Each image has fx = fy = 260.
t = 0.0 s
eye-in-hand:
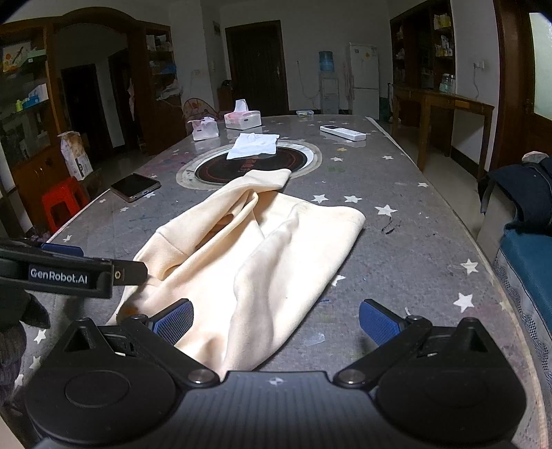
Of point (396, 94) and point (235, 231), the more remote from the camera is point (396, 94).
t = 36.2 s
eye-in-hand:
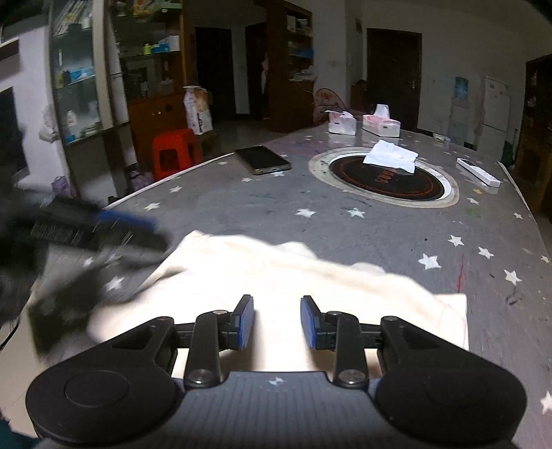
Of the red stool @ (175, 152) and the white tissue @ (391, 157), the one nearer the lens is the white tissue.
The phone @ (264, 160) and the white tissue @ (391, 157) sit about 0.3 m from each other.
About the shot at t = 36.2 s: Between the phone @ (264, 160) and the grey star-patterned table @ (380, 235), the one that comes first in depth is the grey star-patterned table.
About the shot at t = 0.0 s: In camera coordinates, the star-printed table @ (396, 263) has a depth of 0.2 m.
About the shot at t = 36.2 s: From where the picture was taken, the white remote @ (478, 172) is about 0.5 m away.
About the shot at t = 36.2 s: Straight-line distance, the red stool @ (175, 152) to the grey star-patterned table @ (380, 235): 1.9 m.
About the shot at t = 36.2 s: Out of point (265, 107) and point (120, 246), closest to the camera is point (120, 246).
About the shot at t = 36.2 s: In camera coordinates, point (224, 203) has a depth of 0.4 m.
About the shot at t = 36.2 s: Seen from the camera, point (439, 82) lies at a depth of 3.1 m.
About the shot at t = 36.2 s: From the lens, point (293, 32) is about 2.9 m away.
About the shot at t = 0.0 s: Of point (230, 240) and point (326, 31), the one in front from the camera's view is point (230, 240).
